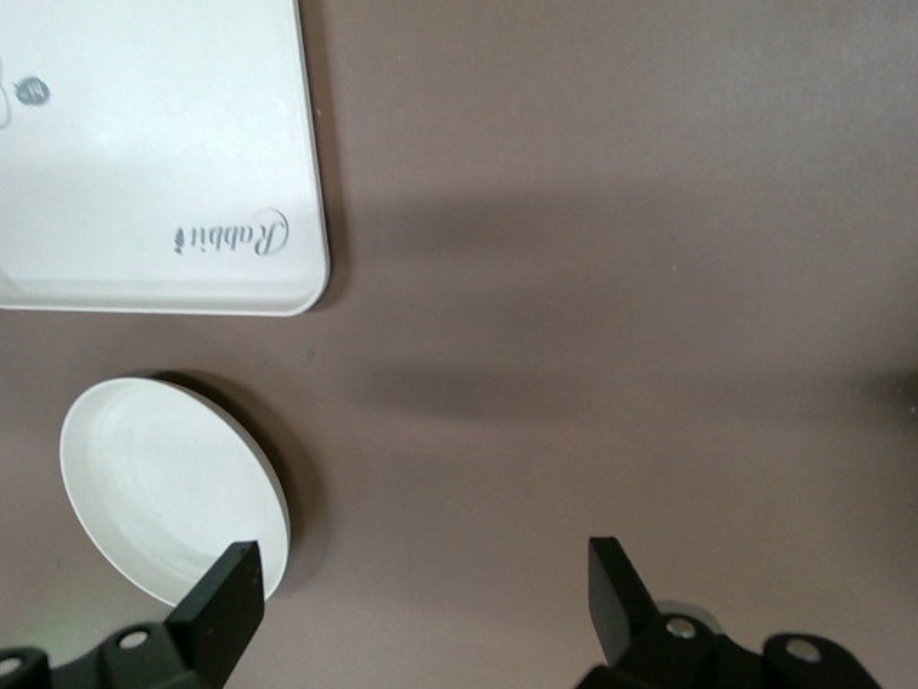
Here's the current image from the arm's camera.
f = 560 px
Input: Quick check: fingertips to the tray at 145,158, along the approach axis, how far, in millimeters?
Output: About 197 mm
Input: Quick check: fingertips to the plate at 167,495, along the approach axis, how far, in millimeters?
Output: About 259 mm
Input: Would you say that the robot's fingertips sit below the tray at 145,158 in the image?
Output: Yes
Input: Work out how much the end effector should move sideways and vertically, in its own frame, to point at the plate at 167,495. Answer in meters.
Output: 0.217 m to the left, 0.086 m down
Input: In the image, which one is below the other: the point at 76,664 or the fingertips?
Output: The point at 76,664
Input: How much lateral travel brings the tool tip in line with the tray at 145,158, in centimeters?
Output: 18.3 cm to the left
